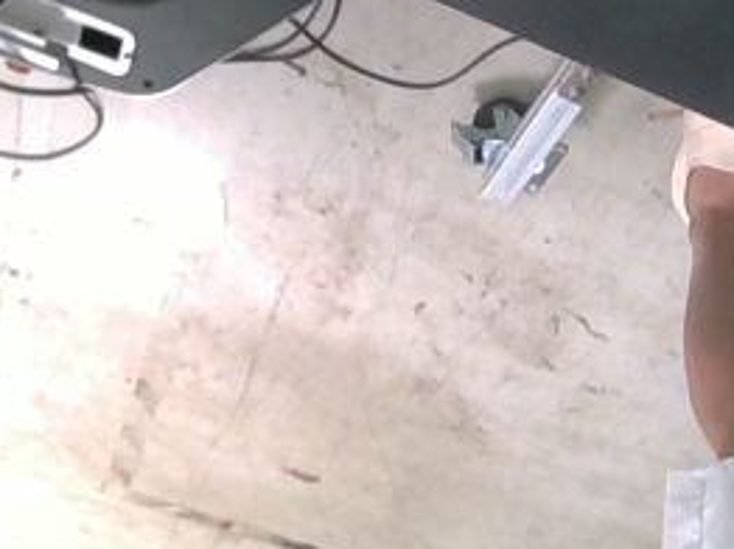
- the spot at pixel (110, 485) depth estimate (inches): 89.0
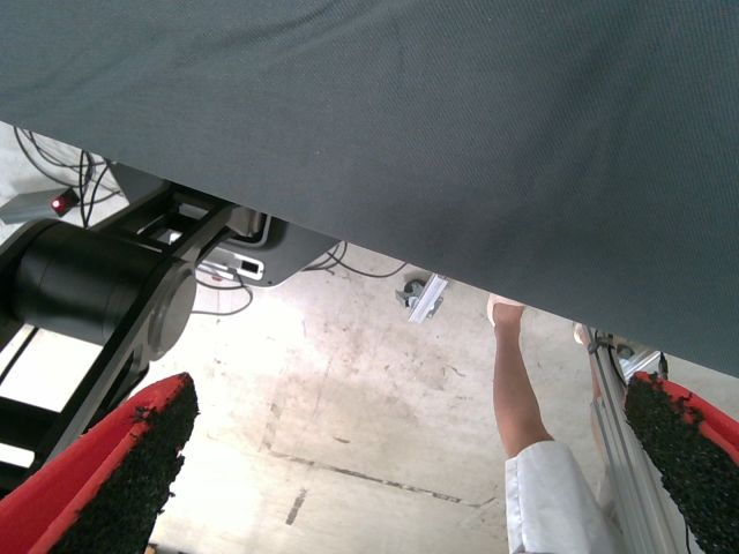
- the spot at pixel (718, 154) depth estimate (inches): 6.0
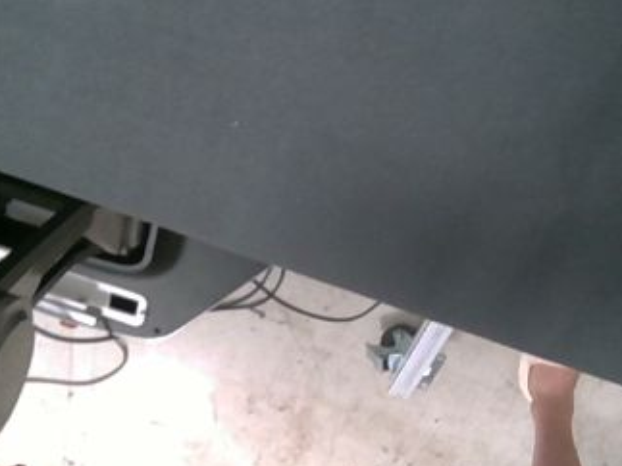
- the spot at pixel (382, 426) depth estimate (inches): 57.7
